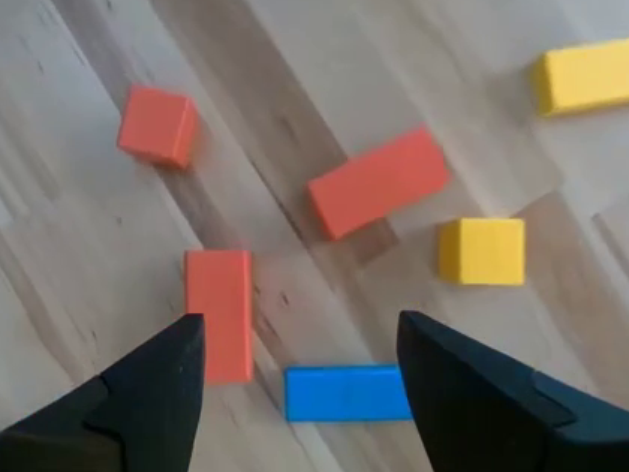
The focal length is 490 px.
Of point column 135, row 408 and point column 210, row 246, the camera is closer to point column 135, row 408.
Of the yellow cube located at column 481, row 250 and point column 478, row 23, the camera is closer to the yellow cube located at column 481, row 250.
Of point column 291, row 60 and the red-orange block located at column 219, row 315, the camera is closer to the red-orange block located at column 219, row 315.
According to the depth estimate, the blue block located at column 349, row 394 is 0.24 meters from the camera.
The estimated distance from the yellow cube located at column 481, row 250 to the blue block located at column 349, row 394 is 0.09 meters.
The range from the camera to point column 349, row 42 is 0.26 meters.
